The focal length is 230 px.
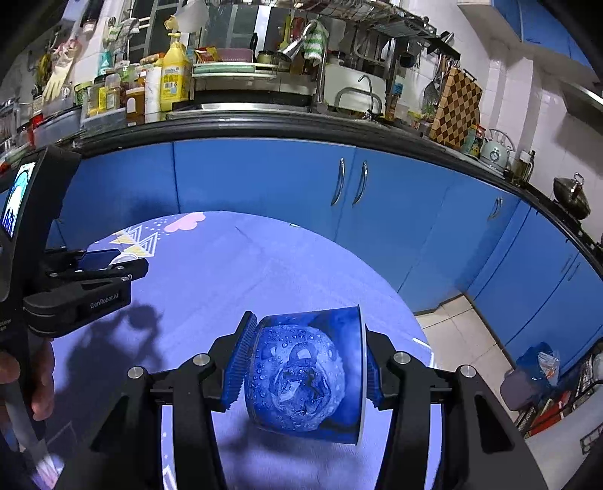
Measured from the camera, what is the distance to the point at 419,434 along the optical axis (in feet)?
0.134

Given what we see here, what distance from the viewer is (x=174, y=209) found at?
0.434 metres

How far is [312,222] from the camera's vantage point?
0.546m

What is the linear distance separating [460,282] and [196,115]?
135.7 cm

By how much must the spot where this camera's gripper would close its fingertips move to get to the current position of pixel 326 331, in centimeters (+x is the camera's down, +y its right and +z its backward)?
(-0.6, 0.9, 4.0)

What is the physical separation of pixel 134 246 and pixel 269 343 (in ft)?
1.156

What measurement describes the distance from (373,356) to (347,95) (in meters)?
0.967

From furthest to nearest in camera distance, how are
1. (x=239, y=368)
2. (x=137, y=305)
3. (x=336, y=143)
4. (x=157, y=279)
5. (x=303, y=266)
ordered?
(x=336, y=143), (x=303, y=266), (x=157, y=279), (x=137, y=305), (x=239, y=368)

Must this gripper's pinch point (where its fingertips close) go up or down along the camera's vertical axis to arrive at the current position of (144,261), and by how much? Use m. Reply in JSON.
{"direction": "up", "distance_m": 0.032}

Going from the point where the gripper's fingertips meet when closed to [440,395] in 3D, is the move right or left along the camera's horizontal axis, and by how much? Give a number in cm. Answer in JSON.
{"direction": "right", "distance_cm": 4.8}

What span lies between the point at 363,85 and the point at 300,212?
0.681 meters

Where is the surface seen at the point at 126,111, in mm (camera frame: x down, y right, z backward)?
(-492, -588, -497)

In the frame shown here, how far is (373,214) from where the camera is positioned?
23.01 inches

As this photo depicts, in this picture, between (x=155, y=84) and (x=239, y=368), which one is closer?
(x=239, y=368)

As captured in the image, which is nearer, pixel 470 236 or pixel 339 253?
pixel 339 253

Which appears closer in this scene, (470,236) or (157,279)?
(157,279)

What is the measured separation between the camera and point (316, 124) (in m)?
0.411

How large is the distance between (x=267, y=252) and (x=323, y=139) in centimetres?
25.6

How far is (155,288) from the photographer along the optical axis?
265 mm

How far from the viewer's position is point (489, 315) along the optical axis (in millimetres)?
1023

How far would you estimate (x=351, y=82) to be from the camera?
28.15 inches

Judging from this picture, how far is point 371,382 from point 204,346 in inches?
7.99

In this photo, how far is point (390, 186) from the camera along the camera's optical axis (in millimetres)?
538

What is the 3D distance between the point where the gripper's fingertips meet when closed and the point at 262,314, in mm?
150

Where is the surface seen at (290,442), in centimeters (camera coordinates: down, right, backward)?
(16.4, -1.0, -15.7)

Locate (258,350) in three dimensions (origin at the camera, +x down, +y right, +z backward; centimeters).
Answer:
(4.0, -1.8, -9.1)

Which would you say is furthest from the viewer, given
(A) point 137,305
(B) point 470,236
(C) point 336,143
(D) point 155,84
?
(B) point 470,236
